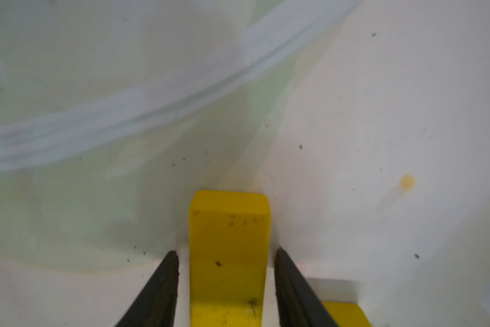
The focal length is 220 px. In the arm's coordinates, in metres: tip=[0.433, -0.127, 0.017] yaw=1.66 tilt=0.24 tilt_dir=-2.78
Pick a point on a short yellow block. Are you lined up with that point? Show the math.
Short yellow block: at (229, 238)
Going straight down, the gripper lands at: (228, 263)
Error right in the image ≈ 0.001 m
Error up in the image ≈ 0.021 m
Image right, in the arm's axes = (cos(yaw), sin(yaw)) = (cos(1.66), sin(1.66)) = (-0.089, 0.996)
Image up, in the arm's axes = (-sin(yaw), cos(yaw)) = (-0.996, -0.089)
Move = error right × image right + error up × image up = 0.001 × (-0.089, 0.996) + 0.021 × (-0.996, -0.089) = (-0.021, -0.001) m
Target = tip + move = (0.433, -0.127) + (-0.021, -0.001) = (0.412, -0.128) m
Length of the move = √((-0.021)² + (-0.001)²) = 0.021 m
Lined up (within 0.02 m)? 0.021 ≥ 0.02, so no
